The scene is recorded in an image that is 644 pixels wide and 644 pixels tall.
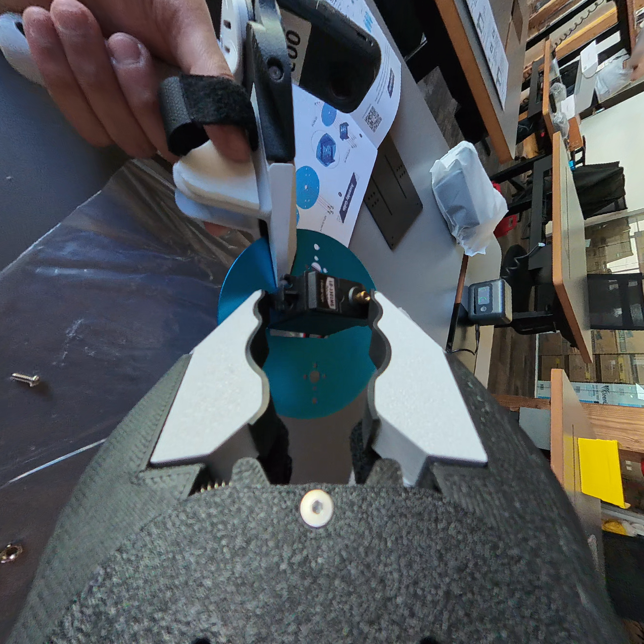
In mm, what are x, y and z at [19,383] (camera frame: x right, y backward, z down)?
(-155, -139, 31)

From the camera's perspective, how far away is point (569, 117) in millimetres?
2148

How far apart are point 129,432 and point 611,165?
4254 mm

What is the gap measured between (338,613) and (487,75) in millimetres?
1102

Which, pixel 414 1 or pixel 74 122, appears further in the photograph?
pixel 414 1

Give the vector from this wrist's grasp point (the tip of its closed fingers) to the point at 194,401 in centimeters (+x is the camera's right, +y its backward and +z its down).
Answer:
(-3.5, 7.7, 3.7)

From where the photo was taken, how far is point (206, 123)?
118 mm

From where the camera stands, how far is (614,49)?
2.531m

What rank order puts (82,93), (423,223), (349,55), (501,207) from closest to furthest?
(82,93)
(349,55)
(423,223)
(501,207)

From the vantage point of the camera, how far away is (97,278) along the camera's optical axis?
16.3 centimetres

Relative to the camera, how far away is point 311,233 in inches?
6.94

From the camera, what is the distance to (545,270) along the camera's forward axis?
51.54 inches

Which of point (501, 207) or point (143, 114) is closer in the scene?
point (143, 114)

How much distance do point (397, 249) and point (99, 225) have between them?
324mm

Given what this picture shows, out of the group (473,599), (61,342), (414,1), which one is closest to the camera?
(473,599)

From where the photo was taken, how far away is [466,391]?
7.8 cm

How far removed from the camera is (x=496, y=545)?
0.045 m

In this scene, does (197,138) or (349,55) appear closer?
(197,138)

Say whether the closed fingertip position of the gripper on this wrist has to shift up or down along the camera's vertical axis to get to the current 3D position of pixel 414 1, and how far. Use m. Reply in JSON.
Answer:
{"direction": "up", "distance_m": 0.773}

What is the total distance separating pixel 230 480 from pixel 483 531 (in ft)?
0.179

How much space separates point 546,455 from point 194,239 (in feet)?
4.187

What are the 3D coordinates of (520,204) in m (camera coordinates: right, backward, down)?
(1.453, -1.982, -0.865)

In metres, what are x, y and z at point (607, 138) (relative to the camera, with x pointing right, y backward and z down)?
(4.755, -4.493, -3.048)

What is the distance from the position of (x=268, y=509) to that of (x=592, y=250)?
18.708 feet

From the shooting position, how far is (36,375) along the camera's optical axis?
14.2cm

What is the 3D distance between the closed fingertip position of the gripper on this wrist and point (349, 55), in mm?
164

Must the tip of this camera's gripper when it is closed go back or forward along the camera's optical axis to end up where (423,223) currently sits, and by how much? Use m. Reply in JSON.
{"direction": "forward", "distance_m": 0.281}
